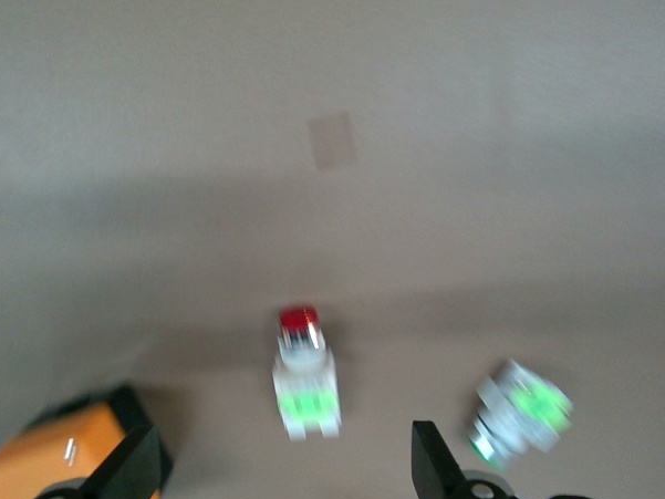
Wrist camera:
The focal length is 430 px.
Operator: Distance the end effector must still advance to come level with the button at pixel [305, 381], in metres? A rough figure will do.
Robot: Depth-wise, along the approach, the button at pixel [305, 381] lies in front of the fingers by 0.09 metres.
